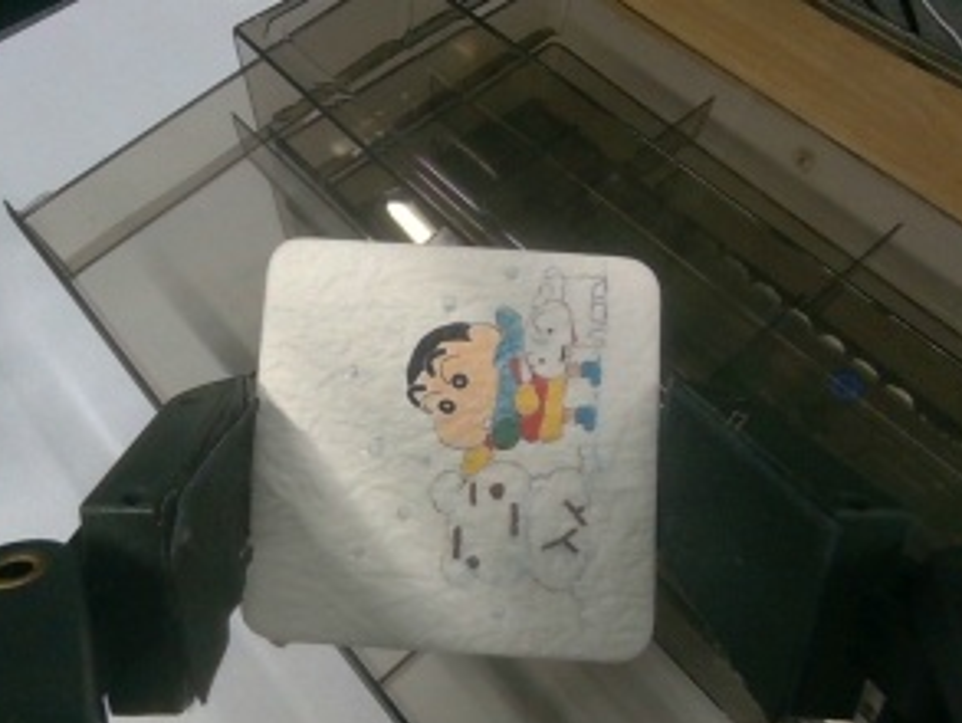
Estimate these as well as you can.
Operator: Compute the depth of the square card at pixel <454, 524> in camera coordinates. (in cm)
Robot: Maybe 8.5 cm.
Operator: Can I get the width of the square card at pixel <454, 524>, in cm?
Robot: Approximately 4.8 cm.
